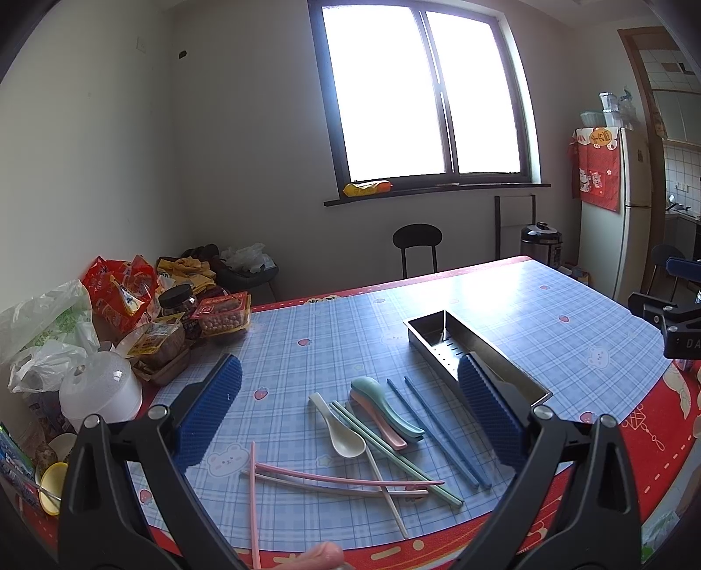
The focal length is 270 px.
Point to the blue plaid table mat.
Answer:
(342,325)

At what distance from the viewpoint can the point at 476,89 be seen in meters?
1.328

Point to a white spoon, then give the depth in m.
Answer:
(340, 432), 0.311 m

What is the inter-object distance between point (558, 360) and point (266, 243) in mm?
1354

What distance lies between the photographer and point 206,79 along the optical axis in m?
1.025

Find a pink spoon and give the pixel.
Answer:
(380,424)

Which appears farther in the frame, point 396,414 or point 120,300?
point 120,300

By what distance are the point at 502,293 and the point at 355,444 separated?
51.4 centimetres

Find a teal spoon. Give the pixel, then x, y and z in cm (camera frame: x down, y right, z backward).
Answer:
(386, 404), at (16.5, 4.8, -33.8)

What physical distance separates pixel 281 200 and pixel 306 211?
14.9 centimetres

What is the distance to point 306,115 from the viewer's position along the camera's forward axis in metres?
1.209

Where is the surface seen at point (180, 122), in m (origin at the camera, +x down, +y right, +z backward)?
(-0.887, -0.947, -1.091)

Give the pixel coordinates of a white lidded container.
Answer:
[101, 390]

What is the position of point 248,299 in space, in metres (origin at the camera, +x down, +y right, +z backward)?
(0.046, -0.264, -0.667)

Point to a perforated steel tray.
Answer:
(438, 347)

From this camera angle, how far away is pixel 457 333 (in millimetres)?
468

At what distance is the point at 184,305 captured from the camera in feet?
1.790

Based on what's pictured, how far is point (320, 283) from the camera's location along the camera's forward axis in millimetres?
1486

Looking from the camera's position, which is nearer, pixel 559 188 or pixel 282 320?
pixel 282 320

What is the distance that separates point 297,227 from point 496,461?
4.371ft

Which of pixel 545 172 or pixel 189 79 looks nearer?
pixel 189 79

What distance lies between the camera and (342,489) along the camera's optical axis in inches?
9.24

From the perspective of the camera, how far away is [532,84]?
1.188 meters
